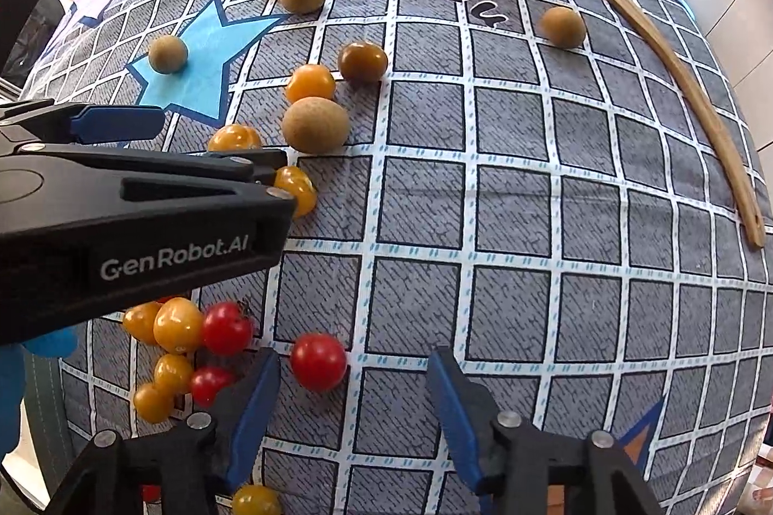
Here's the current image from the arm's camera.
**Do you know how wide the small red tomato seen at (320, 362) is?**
~2.1 centimetres

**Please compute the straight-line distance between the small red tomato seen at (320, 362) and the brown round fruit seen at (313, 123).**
~9.1 centimetres

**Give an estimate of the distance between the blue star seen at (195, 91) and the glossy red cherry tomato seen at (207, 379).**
~15.7 centimetres

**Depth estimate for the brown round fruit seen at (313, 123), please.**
~12.3 centimetres

